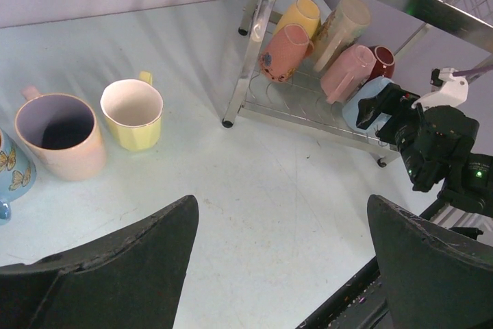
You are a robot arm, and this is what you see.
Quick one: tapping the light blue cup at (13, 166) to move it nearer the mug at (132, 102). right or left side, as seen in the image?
left

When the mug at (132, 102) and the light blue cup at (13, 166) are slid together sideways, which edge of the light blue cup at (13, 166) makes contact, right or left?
right

